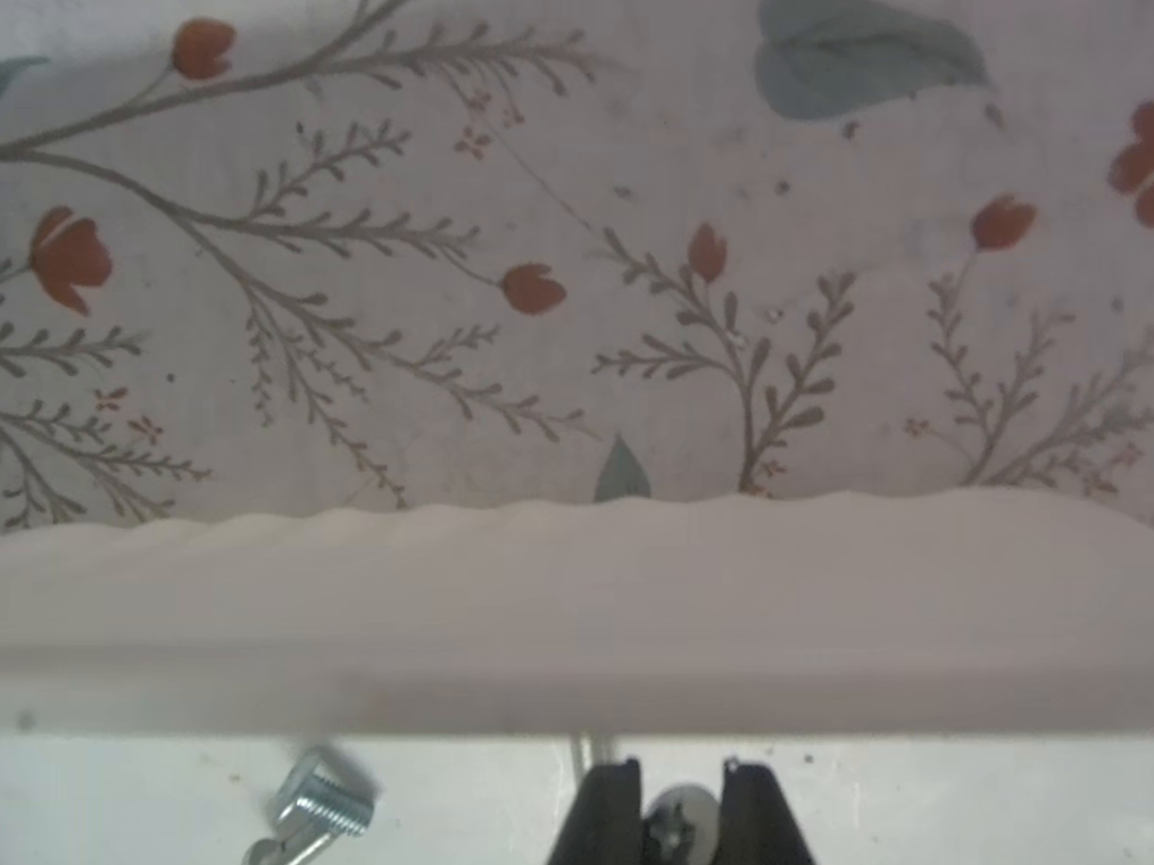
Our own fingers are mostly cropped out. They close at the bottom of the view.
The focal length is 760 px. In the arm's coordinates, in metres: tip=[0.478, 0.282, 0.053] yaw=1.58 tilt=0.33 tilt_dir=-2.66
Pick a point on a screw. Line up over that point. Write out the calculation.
Screw: pixel (679, 838)
Going straight down, the gripper lands at: (682, 812)
Gap right in the image ≈ -0.001 m
Gap up in the image ≈ -0.003 m
Image right, in the arm's axes = (cos(yaw), sin(yaw)) = (cos(1.58), sin(1.58)) = (-0.009, 1.000)
Image up, in the arm's axes = (-sin(yaw), cos(yaw)) = (-1.000, -0.009)
Move = gap right · image right + gap up · image up = -0.001 · (-0.009, 1.000) + (-0.003) · (-1.000, -0.009) = (0.003, -0.001) m
New position = tip + move = (0.478, 0.282) + (0.003, -0.001) = (0.481, 0.281) m
Distance to move = √(0.003² + (-0.001)²) = 0.003 m
Lined up to begin with (within 0.02 m)? 0.003 < 0.02, so yes
